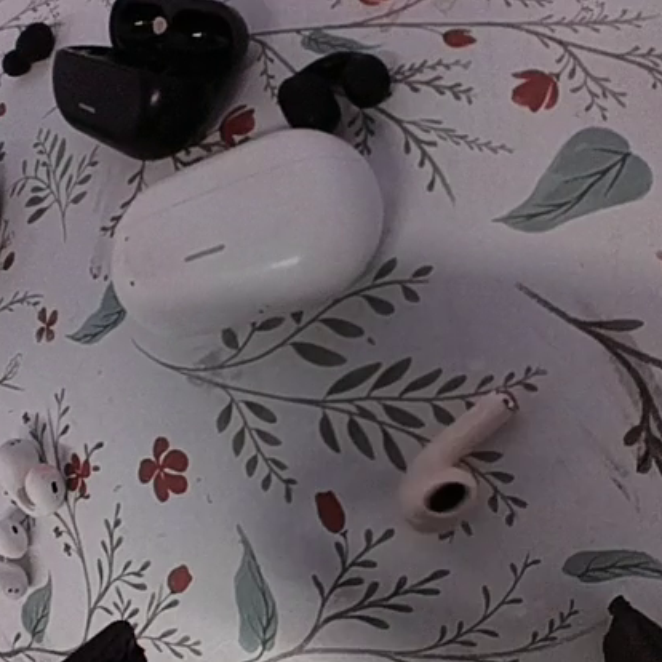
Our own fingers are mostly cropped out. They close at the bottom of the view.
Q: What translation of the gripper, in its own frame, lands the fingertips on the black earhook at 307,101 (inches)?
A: 0.6 in left, 3.8 in up, 2.7 in forward
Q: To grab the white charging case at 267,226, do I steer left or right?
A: left
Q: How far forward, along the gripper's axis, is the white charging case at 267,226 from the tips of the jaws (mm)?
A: 41 mm
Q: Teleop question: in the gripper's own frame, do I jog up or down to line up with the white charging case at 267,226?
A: up
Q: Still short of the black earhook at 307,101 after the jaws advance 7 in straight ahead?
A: no
